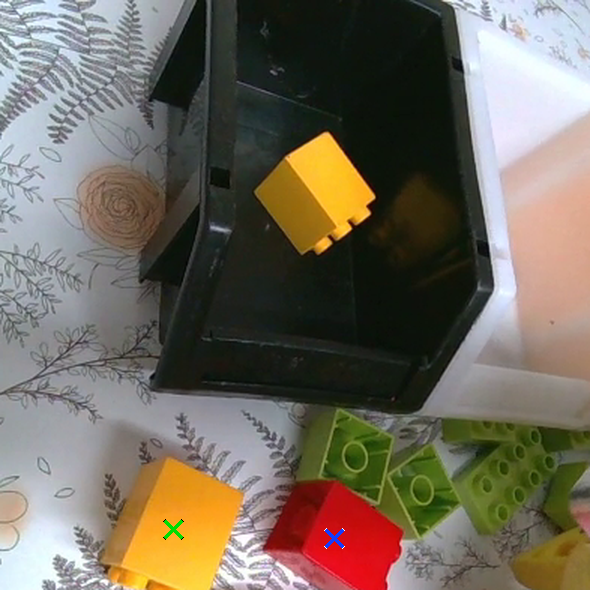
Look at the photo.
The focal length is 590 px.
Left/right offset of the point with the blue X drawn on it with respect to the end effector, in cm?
right by 2.6 cm
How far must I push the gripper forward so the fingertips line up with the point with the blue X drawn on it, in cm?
10.0 cm
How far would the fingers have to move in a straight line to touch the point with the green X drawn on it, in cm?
10.6 cm
